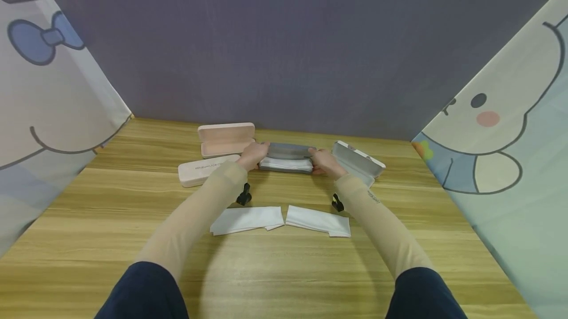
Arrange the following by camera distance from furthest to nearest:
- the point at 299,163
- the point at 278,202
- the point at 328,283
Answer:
the point at 299,163
the point at 278,202
the point at 328,283

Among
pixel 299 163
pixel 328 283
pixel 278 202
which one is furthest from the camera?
pixel 299 163

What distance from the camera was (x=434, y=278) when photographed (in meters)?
0.285

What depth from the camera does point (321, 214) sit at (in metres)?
0.489

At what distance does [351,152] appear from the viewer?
0.581 meters

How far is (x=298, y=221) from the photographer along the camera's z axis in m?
0.471

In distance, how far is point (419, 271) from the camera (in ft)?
0.945

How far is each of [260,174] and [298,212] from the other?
0.513 feet

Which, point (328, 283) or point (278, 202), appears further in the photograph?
point (278, 202)

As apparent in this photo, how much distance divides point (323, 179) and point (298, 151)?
116 mm

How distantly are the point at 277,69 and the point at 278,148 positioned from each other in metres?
0.233

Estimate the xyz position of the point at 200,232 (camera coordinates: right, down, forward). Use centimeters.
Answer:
(-13.3, 12.5, 31.0)

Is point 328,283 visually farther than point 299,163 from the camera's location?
No

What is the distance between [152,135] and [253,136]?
30.3 cm

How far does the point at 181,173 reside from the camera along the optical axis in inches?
19.26

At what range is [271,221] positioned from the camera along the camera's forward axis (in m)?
0.453

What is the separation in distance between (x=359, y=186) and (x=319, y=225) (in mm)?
145

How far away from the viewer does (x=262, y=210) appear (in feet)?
1.536

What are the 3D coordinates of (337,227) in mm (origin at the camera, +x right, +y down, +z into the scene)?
(121, 176, 467)

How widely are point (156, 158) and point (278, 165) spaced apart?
34.3 centimetres

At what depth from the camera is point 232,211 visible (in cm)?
45.8

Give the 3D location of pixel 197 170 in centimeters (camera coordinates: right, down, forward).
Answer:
(-22.0, 3.1, 50.0)
